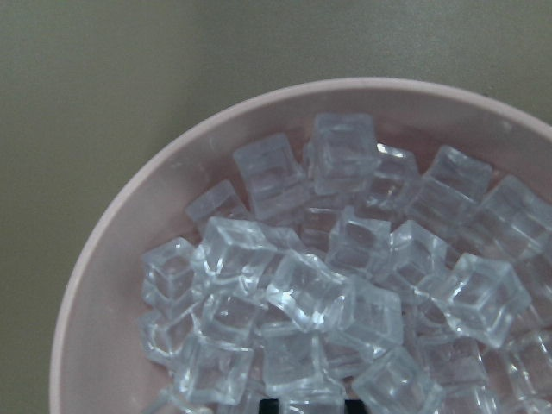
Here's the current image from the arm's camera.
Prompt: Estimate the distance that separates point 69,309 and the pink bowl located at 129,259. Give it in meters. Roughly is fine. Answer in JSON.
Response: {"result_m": 0.03}

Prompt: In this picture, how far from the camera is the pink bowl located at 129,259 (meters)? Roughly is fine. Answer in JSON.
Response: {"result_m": 0.15}

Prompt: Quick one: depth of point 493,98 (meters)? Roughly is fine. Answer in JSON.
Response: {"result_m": 0.21}

